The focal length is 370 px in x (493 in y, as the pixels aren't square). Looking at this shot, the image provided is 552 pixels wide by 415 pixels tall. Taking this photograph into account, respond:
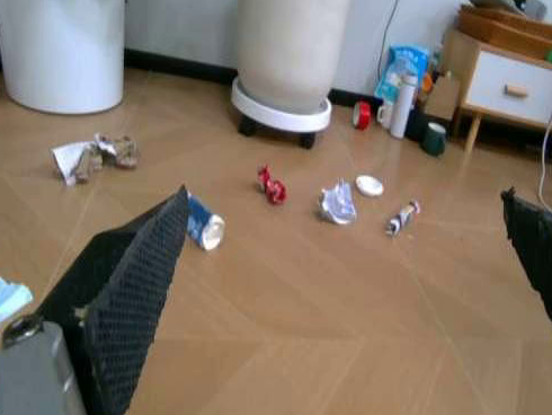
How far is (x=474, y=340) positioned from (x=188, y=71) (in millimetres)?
1417

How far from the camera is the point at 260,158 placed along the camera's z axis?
4.057ft

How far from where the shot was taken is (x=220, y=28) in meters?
1.639

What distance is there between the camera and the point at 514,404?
2.190 ft

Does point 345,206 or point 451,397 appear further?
point 345,206

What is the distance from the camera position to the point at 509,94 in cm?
156.1

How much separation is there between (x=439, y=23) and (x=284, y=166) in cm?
110.8

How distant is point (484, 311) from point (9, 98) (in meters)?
1.488

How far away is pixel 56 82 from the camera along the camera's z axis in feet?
3.776

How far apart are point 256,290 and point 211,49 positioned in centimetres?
114.1

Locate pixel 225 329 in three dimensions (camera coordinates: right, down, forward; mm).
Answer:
(-92, 173, 697)

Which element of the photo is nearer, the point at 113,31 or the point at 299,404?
the point at 299,404

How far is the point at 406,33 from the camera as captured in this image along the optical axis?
1723 millimetres

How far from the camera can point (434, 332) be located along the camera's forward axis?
2.547 feet

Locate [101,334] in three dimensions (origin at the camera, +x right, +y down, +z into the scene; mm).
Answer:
(-33, 18, 72)

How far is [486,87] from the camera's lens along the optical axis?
1545 mm

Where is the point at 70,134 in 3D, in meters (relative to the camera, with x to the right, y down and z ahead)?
(-0.609, -0.163, 1.122)

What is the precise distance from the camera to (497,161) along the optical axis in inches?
65.72

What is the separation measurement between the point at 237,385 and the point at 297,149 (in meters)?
0.836

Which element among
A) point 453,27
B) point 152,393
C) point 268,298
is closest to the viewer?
point 152,393

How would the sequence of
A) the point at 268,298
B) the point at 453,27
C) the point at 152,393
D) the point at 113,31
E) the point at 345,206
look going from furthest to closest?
1. the point at 453,27
2. the point at 113,31
3. the point at 345,206
4. the point at 268,298
5. the point at 152,393

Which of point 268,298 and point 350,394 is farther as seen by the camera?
point 268,298

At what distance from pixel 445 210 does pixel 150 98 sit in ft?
3.736
